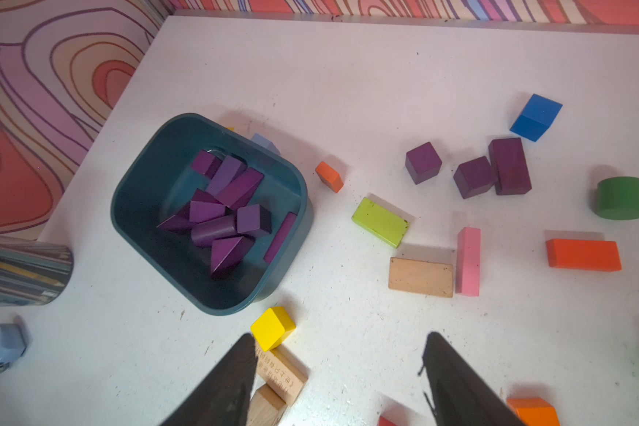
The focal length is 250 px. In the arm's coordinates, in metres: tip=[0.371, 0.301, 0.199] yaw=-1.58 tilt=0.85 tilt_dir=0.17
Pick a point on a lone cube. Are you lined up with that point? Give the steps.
Lone cube: at (423, 162)
Spot straight below the gripper: (374, 323)
Error right in the picture: about 0.066 m
Error up in the picture: about 0.160 m
Picture right, in the arm's axes = (cos(yaw), sin(yaw)) = (cos(-1.58), sin(-1.58)) = (-0.009, -1.000)
Picture up, in the arm's axes = (-sin(yaw), cos(yaw)) = (1.000, -0.009)
Move = error right * picture right + error up * picture up = 0.066 * (-0.009, -1.000) + 0.160 * (1.000, -0.009) = (0.159, -0.067) m
Goal = tip + move = (0.371, 0.301) + (0.159, -0.067) = (0.530, 0.234) m
Distance to move = sqrt(0.159^2 + (-0.067)^2) = 0.173 m
Lined up (within 0.02 m)? 0.173 >= 0.02, so no
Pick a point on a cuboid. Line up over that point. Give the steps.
Cuboid: at (509, 166)
Spot straight below the gripper: (374, 323)
Error right in the picture: about 0.158 m
Error up in the picture: about 0.151 m
Picture right, in the arm's axes = (cos(yaw), sin(yaw)) = (cos(-1.58), sin(-1.58)) = (-0.009, -1.000)
Picture up, in the arm's axes = (-sin(yaw), cos(yaw)) = (1.000, -0.009)
Move = error right * picture right + error up * picture up = 0.158 * (-0.009, -1.000) + 0.151 * (1.000, -0.009) = (0.150, -0.159) m
Goal = tip + move = (0.371, 0.301) + (0.150, -0.159) = (0.521, 0.142) m
Distance to move = sqrt(0.150^2 + (-0.159)^2) = 0.219 m
Already lined up (within 0.02 m)? 0.219 >= 0.02, so no
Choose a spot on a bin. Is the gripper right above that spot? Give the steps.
Bin: at (117, 208)
Spot straight below the gripper: (374, 323)
Error right in the picture: about -0.310 m
Error up in the picture: about 0.121 m
Picture right, in the arm's axes = (cos(yaw), sin(yaw)) = (cos(-1.58), sin(-1.58)) = (-0.009, -1.000)
Picture up, in the arm's axes = (-sin(yaw), cos(yaw)) = (1.000, -0.009)
Move = error right * picture right + error up * picture up = -0.310 * (-0.009, -1.000) + 0.121 * (1.000, -0.009) = (0.124, 0.309) m
Goal = tip + move = (0.371, 0.301) + (0.124, 0.309) = (0.495, 0.610) m
Distance to move = sqrt(0.124^2 + 0.309^2) = 0.333 m
Lined up (within 0.02 m)? 0.333 >= 0.02, so no
